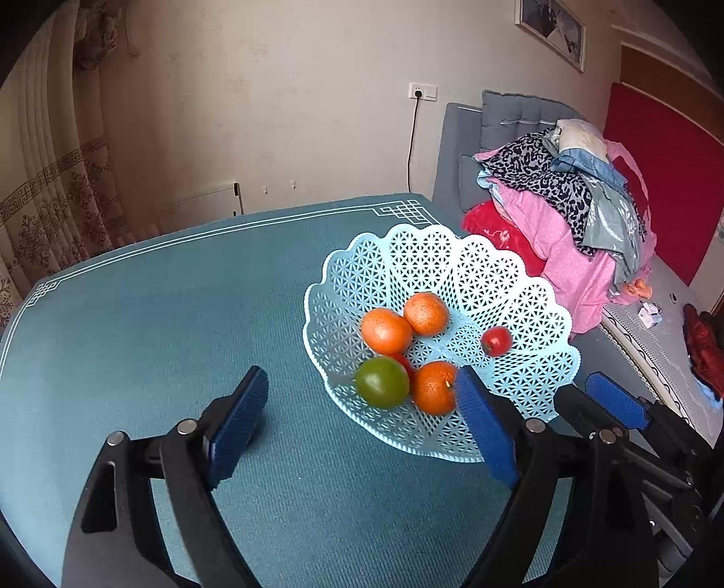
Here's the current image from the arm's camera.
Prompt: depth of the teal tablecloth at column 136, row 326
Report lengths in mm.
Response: 226

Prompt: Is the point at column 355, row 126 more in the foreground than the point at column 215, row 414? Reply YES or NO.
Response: NO

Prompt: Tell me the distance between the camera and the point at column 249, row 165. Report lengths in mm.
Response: 1120

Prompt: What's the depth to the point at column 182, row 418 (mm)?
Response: 172

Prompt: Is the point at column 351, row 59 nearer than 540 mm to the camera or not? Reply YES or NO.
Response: NO

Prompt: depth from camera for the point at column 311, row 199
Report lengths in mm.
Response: 1373

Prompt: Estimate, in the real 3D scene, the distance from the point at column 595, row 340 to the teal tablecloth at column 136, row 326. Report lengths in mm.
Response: 1344

